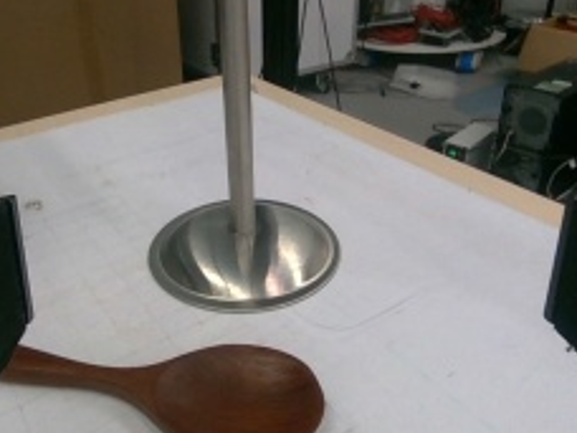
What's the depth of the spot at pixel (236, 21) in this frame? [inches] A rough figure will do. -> 13 inches
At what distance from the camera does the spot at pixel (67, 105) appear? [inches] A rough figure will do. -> 76 inches
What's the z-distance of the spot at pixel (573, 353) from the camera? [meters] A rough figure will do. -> 0.35 meters
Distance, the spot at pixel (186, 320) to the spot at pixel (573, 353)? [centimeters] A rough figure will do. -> 24 centimeters
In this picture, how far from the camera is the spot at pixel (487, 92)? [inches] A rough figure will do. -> 104 inches
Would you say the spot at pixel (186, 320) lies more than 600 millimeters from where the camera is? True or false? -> False
